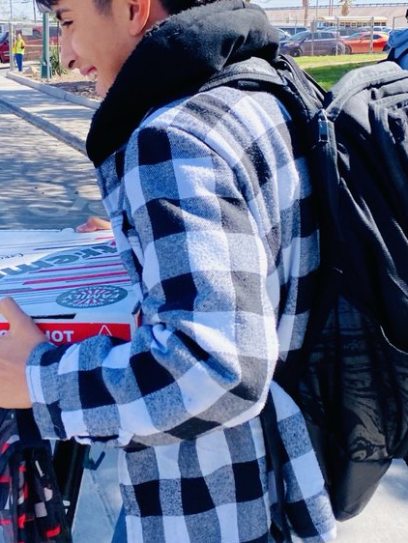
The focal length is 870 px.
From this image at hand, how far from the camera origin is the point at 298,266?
1279 mm

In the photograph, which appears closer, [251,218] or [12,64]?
[251,218]

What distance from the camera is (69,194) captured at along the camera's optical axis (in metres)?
9.42

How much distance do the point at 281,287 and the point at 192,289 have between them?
0.24 meters

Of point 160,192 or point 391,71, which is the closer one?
point 160,192

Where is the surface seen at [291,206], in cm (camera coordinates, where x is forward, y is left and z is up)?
(125, -12, 9)

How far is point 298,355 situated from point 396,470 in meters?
2.51

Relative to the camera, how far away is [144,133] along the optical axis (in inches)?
44.9

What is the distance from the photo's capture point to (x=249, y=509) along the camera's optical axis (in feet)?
4.28

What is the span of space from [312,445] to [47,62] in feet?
97.1

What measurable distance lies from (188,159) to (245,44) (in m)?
0.28

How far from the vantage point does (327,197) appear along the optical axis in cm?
123

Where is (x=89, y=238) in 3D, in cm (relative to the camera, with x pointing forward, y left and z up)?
(184, 24, 7)

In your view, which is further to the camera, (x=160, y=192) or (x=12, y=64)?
(x=12, y=64)

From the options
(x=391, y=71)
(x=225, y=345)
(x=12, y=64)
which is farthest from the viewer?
(x=12, y=64)

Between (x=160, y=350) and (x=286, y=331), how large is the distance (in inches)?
10.3

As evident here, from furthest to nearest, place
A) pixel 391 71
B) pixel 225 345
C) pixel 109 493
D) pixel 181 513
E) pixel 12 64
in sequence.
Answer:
1. pixel 12 64
2. pixel 109 493
3. pixel 391 71
4. pixel 181 513
5. pixel 225 345

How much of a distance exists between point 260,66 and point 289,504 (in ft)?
2.18

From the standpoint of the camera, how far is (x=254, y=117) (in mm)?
1205

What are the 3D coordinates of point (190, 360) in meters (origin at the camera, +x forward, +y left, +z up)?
(1.08, 0.02, -0.11)

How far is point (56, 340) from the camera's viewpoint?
1317 millimetres

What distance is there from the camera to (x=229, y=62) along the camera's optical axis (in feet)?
4.20

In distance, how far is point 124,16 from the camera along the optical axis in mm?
1324
